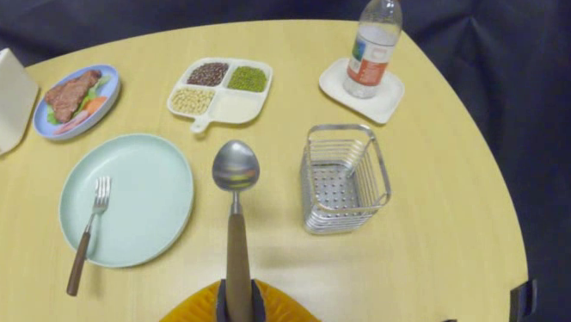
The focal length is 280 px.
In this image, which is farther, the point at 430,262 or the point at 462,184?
the point at 462,184

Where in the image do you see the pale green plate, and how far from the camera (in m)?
(138, 191), 0.333 m

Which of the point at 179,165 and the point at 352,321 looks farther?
the point at 179,165

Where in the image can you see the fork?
(89,234)

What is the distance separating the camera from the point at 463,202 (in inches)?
13.00

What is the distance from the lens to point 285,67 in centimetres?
49.2

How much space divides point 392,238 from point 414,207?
58 millimetres

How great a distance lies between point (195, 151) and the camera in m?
0.383

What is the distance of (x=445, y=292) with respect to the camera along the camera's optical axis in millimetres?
261

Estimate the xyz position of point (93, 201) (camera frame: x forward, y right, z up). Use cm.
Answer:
(31.8, -26.8, -6.7)

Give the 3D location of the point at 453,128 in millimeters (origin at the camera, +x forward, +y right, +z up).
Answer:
(406, 289, 62)

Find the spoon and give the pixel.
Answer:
(236, 226)

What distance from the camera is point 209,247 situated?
1.001 ft

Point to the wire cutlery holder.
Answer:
(343,178)

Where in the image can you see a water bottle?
(374, 41)

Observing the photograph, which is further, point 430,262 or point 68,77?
point 68,77

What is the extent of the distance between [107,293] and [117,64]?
21.57 inches

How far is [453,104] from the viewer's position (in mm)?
439

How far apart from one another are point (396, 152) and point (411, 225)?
122 mm

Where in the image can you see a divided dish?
[220,90]

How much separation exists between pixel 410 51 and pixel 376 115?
0.280 meters

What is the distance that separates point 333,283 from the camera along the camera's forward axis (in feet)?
0.918

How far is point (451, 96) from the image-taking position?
1.474 ft
